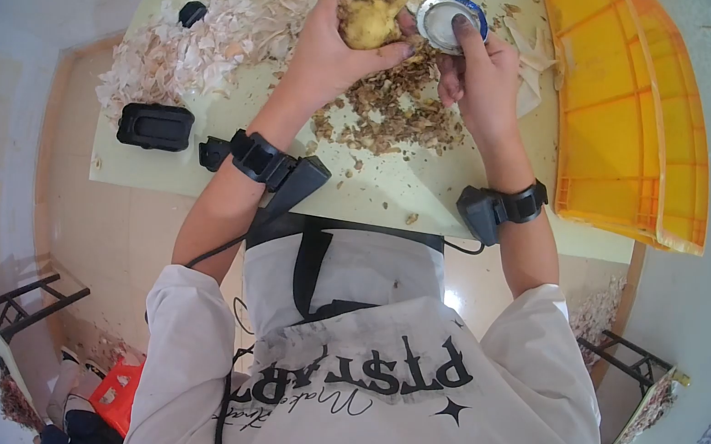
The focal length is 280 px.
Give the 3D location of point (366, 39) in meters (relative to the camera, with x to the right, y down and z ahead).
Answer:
(0.009, -0.142, 0.187)

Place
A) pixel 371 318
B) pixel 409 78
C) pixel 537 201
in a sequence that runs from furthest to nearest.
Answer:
pixel 371 318
pixel 409 78
pixel 537 201

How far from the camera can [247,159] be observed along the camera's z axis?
8.91 inches

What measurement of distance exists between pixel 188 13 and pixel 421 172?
369 millimetres

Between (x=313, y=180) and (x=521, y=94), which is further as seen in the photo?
(x=521, y=94)

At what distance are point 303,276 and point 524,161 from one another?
0.33 m

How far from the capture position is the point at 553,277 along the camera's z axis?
0.935 feet

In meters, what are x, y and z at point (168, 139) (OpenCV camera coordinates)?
(-0.211, -0.093, 0.256)

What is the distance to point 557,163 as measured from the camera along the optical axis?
32.1cm

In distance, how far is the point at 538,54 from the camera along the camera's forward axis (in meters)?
0.29

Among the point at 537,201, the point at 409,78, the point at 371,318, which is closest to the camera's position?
the point at 537,201

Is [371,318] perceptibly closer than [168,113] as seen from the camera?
No

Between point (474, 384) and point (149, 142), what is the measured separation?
43.7cm

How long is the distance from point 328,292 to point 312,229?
0.367ft

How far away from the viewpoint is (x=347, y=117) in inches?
11.59

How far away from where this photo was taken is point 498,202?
0.26 m

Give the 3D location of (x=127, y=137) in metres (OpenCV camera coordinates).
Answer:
(-0.283, -0.105, 0.252)

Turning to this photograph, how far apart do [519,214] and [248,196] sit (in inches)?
10.78

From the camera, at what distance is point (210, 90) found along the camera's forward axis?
27.4 centimetres

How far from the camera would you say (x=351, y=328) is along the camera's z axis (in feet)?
1.19

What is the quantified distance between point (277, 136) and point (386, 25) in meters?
0.13

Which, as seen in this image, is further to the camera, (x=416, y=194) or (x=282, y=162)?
(x=416, y=194)

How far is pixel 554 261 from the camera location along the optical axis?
0.28 m
